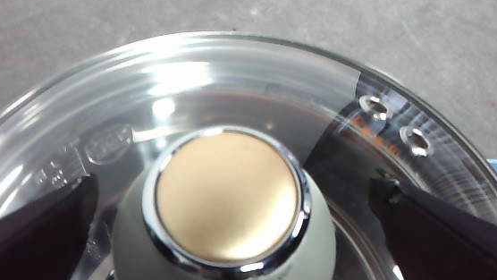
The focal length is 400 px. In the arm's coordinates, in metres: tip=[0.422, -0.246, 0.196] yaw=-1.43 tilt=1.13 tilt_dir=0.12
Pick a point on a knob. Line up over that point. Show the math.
Knob: at (226, 195)
Spot straight below the gripper: (235, 183)
Offset right in the picture ≈ -0.003 m
Offset up in the picture ≈ -0.015 m
Picture right, in the arm's axes = (cos(yaw), sin(yaw)) = (cos(-1.43), sin(-1.43)) = (0.140, -0.990)
Picture up, in the arm's axes = (-sin(yaw), cos(yaw)) = (0.990, 0.140)
Move = offset right × picture right + offset up × picture up = -0.003 × (0.140, -0.990) + (-0.015) × (0.990, 0.140) = (-0.015, 0.001) m
Goal = tip + move = (0.422, -0.246) + (-0.015, 0.001) = (0.407, -0.245) m
Length of the move = √((-0.015)² + 0.001²) = 0.015 m
Lined up to begin with (within 0.02 m)? 0.015 < 0.02, so yes
